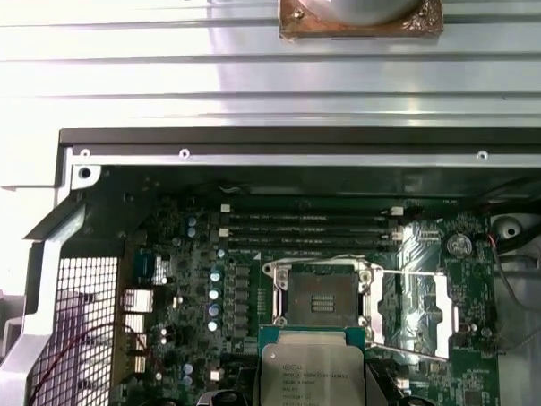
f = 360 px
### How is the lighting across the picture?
The top of the picture is bright and glaring, while the lower part is much darker.

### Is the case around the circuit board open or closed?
Open, with the board exposed

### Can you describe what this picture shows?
A gripper holds a processor over a green circuit board in a dark case on a ribbed metal surface, with a copper-based object at the top edge.

### For this photo, is point (x=491, y=400) or the cpu at (x=311, y=377) closer to the camera?
The cpu at (x=311, y=377)

